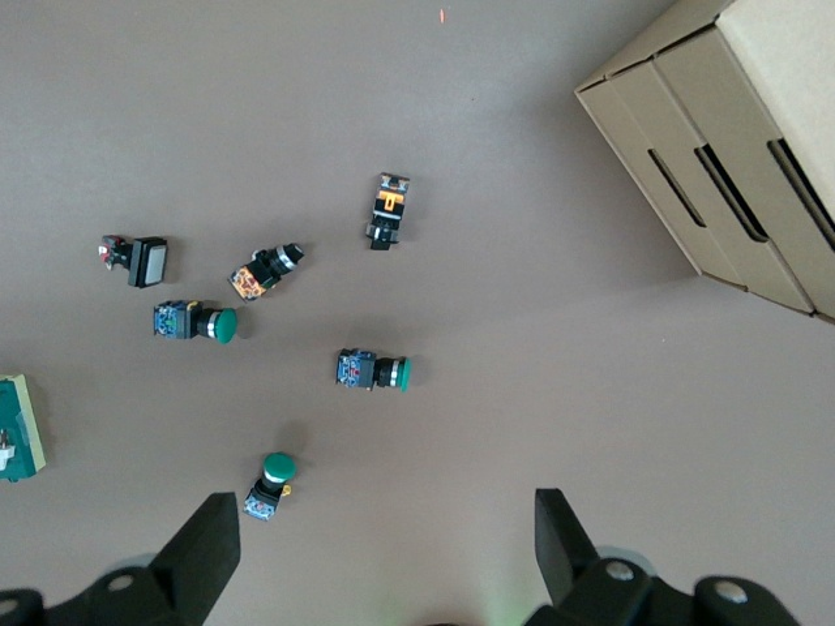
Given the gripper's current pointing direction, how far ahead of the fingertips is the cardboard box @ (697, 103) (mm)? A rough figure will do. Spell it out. One hundred seventy-nine millimetres.
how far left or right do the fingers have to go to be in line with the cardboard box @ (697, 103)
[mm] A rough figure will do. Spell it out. Right one hundred ninety-one millimetres.
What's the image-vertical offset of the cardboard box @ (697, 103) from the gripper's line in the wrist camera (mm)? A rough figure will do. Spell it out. Up one hundred seventy-seven millimetres.
